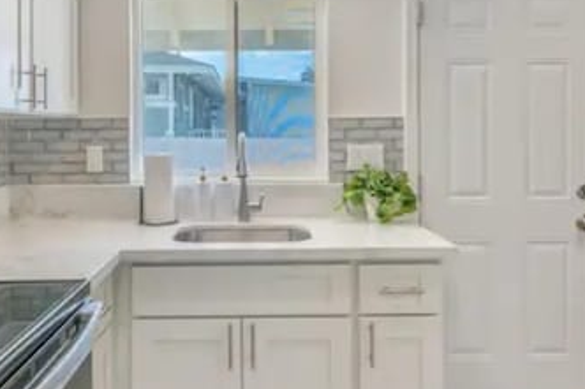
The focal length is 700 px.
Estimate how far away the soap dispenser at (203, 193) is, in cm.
293.8
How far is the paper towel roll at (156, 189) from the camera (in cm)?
278.1
